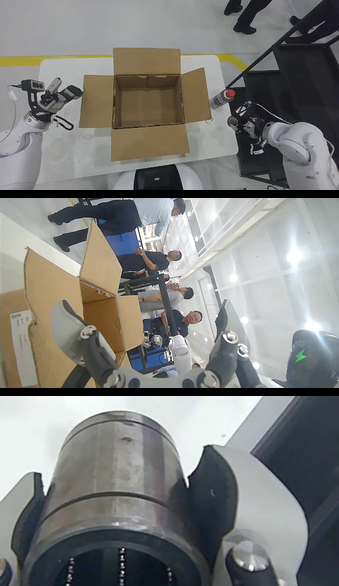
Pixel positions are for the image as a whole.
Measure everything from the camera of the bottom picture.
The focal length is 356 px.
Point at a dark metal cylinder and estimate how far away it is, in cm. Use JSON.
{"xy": [114, 535], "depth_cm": 8.8}
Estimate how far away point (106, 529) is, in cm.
8.7
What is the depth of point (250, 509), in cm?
9.2
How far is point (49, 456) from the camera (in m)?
0.331
